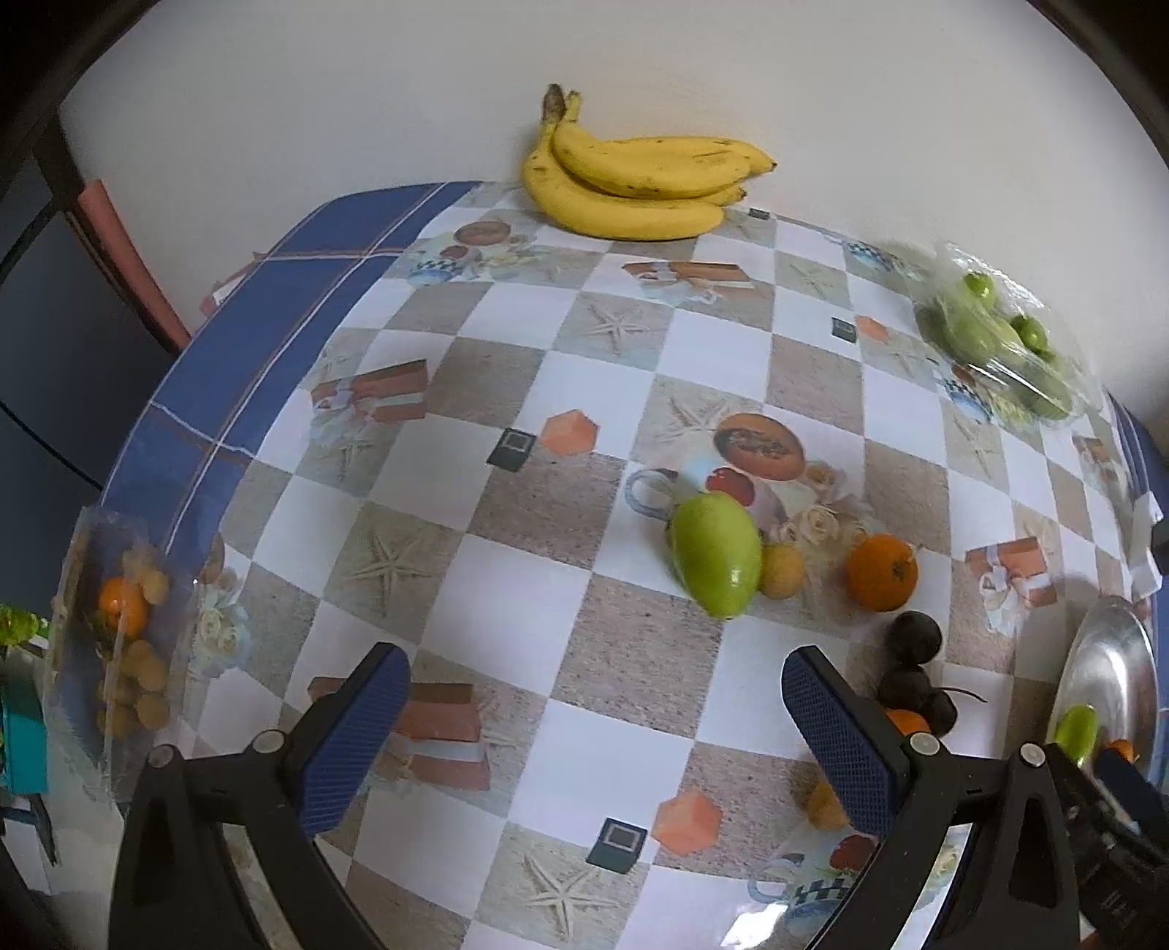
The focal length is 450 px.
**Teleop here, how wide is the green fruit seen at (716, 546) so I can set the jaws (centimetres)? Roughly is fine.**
around 4 centimetres

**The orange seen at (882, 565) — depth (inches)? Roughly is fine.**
around 7 inches

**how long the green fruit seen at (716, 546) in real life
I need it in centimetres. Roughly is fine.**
around 5 centimetres

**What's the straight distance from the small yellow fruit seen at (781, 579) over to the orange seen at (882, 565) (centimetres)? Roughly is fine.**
around 5 centimetres

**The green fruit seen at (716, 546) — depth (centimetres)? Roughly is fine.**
around 17 centimetres

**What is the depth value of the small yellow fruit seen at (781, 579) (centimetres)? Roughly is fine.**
around 18 centimetres

